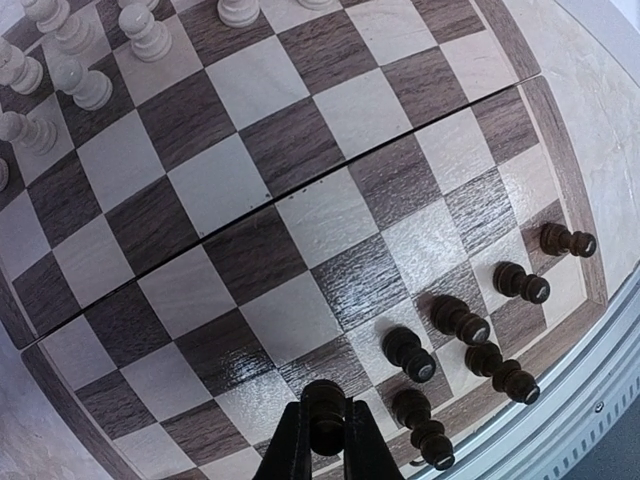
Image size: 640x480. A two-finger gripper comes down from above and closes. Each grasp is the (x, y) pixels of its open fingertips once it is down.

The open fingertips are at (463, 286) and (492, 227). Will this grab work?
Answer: No

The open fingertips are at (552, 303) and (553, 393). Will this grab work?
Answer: No

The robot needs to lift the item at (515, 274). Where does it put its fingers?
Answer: [[479, 296], [542, 263]]

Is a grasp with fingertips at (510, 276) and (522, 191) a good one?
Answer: No

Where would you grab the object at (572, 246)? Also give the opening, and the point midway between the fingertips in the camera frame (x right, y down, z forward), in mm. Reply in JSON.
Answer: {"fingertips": [[551, 278], [562, 201]], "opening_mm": 37, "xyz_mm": [111, 0, 141]}

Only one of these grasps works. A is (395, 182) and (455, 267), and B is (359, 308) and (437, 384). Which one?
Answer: B

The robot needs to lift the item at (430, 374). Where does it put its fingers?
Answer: [[384, 378], [421, 321]]

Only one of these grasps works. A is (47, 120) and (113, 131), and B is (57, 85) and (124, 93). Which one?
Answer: B

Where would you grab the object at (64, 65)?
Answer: [[74, 124], [110, 54]]

